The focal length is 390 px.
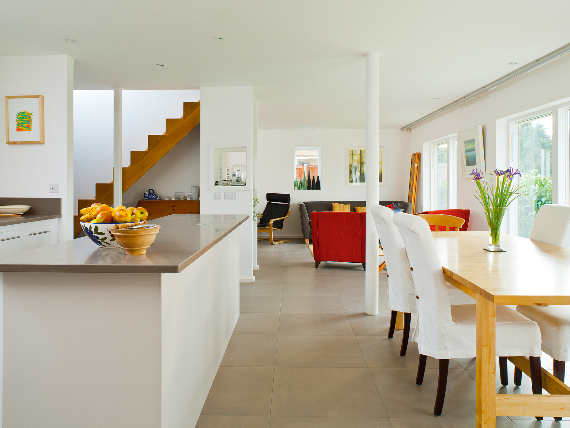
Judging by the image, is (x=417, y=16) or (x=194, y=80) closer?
(x=417, y=16)

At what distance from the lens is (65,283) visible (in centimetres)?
138

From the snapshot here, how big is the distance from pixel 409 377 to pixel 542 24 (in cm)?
284

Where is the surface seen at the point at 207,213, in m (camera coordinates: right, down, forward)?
(-0.99, -0.01, 4.93)

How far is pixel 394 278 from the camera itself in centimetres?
264

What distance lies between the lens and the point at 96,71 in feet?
13.7

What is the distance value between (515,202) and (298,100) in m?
3.22

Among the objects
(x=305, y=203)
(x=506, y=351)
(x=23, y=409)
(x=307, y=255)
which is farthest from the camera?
(x=305, y=203)

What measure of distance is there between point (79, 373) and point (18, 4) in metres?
2.62

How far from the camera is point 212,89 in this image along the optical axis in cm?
478

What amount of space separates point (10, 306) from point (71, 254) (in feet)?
0.85

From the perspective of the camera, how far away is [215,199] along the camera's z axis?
4.88 m

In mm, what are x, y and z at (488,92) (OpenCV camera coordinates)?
(2687, -1599, 5153)

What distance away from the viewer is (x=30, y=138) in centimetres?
367

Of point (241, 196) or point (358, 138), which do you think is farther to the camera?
point (358, 138)

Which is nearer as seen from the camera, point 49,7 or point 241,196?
point 49,7

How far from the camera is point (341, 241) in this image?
5.60 metres

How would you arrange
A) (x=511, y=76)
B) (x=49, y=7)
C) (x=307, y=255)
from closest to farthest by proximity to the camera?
(x=49, y=7), (x=511, y=76), (x=307, y=255)

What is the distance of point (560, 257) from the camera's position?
219cm

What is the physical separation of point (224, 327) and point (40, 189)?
8.07 feet

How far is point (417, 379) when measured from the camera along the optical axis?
7.52 feet

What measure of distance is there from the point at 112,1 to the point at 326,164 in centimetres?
672

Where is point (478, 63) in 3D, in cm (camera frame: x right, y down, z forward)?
(199, -154, 401)
